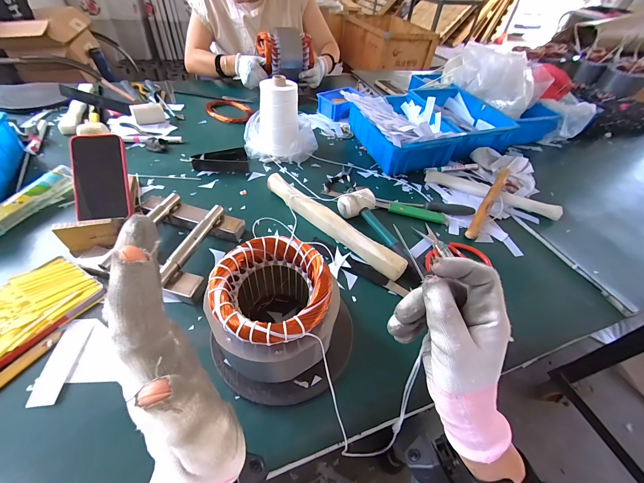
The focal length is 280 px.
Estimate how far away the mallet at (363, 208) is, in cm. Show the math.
Edge pixels: (363, 188), (421, 279)
Physical span ≈ 21.2 cm
Span in the image = √((421 − 363)² + (279 − 188)²) = 108 px
Depth = focal length × physical span ÷ span in the image = 280 × 21.2 ÷ 108 = 55.0 cm
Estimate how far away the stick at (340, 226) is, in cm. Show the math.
Edge pixels: (267, 182), (403, 273)
Physical span ≈ 32.2 cm
Span in the image = √((403 − 267)² + (273 − 182)²) = 164 px
Depth = focal length × physical span ÷ span in the image = 280 × 32.2 ÷ 164 = 55.0 cm
